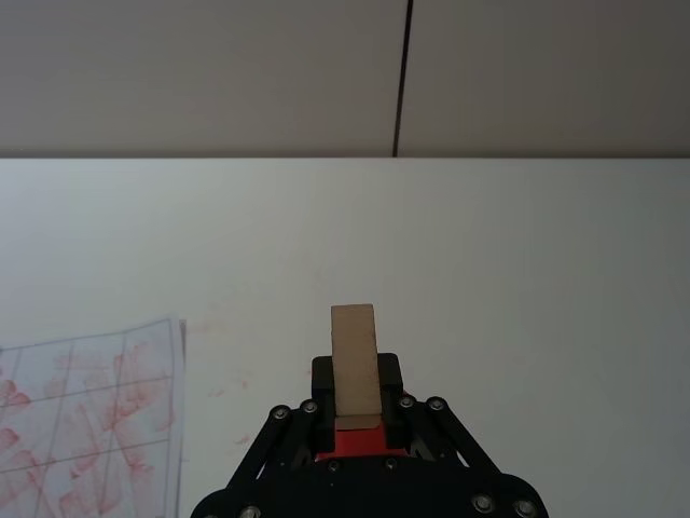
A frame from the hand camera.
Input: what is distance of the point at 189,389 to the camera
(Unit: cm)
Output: Roughly 27.7 centimeters
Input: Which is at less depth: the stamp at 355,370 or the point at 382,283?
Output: The stamp at 355,370
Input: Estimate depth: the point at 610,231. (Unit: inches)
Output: Roughly 14.2 inches
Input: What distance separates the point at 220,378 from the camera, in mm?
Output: Roughly 282 millimeters
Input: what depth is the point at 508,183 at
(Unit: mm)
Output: Roughly 393 millimeters
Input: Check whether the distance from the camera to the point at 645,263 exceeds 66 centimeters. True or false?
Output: False
